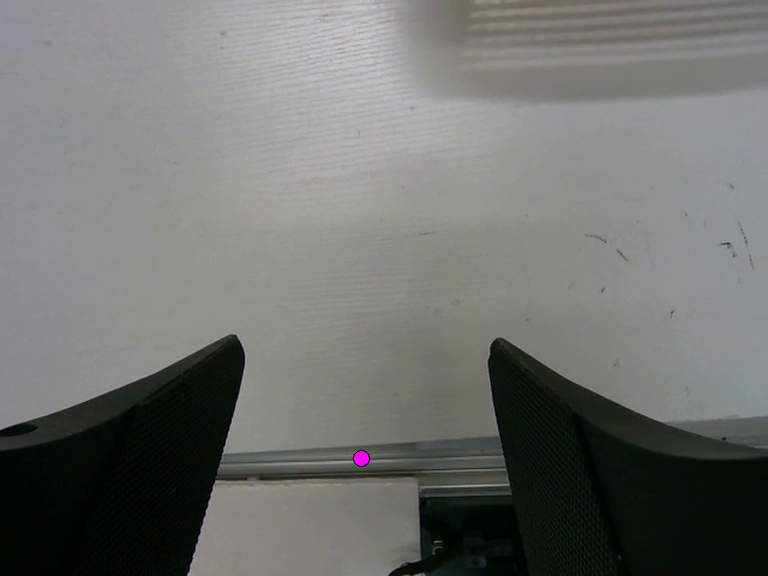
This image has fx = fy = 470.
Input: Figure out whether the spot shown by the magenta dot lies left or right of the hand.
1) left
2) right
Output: 1
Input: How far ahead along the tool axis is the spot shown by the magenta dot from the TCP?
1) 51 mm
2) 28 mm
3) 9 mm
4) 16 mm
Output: 1
